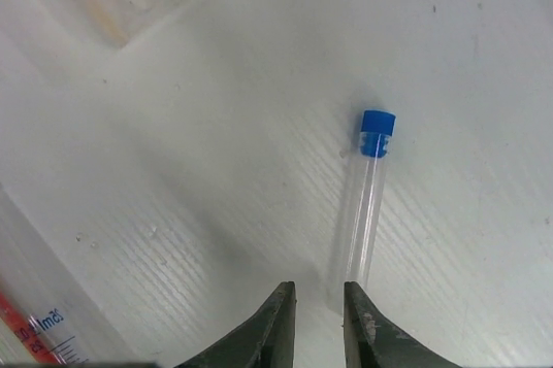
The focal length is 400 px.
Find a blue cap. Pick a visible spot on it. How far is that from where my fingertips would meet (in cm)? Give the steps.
Where the fingertips would meet: at (317, 290), depth ~ 14.9 cm
Blue cap: at (376, 121), depth ~ 15.6 cm
Ahead = object depth - fingertip depth = 15.6 - 14.9 = 0.7 cm
Right of the fingertips ~ 2.3 cm
Down from the fingertips ~ -6.5 cm
Total distance = sqrt(ahead**2 + right**2 + down**2) = sqrt(0.7**2 + 2.3**2 + (-6.5)**2) = 6.9 cm
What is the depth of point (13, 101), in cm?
13.9
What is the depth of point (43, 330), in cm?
14.9
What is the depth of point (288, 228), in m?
0.164
